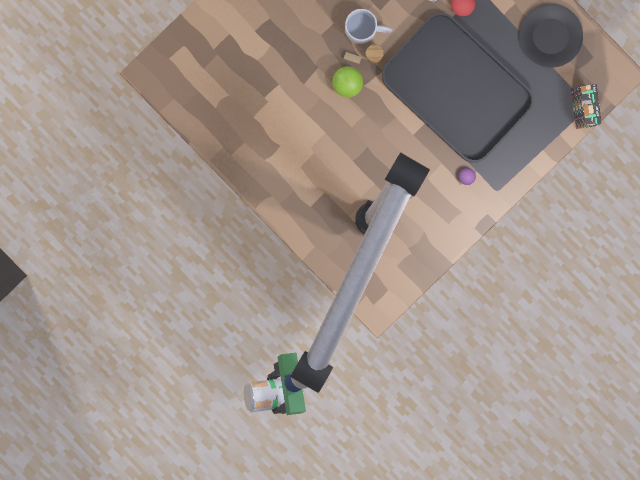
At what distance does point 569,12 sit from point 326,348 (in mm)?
1097

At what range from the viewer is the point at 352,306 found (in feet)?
13.96

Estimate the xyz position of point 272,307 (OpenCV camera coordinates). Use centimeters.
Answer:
(-12.5, 17.8, 551.5)

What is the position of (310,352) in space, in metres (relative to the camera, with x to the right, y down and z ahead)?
(-0.020, 0.232, 4.316)

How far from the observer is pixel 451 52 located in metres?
4.87

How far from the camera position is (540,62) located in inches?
191.44

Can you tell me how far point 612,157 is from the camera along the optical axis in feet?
18.09

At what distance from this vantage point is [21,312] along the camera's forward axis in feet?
18.09

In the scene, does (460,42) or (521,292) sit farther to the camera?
(521,292)

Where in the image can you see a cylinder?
[374, 54]

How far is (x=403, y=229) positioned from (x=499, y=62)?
17.54 inches

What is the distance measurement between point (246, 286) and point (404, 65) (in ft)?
3.01

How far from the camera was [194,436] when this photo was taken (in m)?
5.52

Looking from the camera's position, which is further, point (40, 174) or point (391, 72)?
point (40, 174)

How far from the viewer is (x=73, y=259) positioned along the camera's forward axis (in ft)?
18.09

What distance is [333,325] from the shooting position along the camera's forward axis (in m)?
4.27

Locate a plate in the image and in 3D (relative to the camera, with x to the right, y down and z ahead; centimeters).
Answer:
[551,35], at (53.8, -47.5, 487.1)

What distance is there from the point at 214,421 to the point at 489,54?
4.316ft
